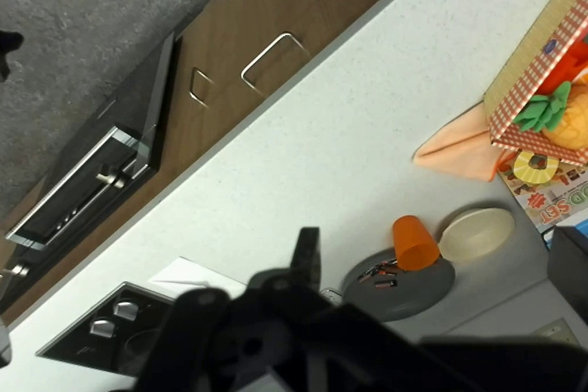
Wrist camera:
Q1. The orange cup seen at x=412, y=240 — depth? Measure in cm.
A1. ~77.9 centimetres

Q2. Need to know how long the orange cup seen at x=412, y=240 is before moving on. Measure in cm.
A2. ~10.7 centimetres

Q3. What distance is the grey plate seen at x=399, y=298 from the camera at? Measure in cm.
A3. ~94.5 centimetres

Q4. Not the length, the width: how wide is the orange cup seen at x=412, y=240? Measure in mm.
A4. ~76 millimetres

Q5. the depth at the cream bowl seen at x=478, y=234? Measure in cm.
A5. ~85.9 centimetres

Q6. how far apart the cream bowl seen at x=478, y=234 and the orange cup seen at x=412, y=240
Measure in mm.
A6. ~167 millimetres

